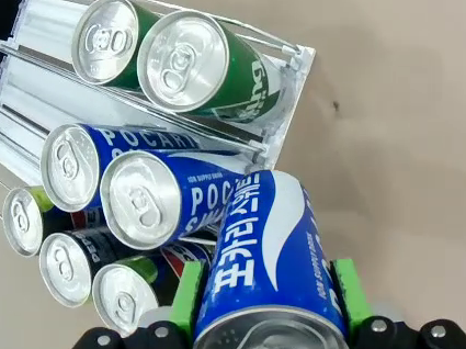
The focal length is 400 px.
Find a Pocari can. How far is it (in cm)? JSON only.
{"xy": [271, 348], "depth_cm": 10.7}
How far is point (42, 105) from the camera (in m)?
0.391
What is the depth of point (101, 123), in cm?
36.7
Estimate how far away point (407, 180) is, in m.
0.297
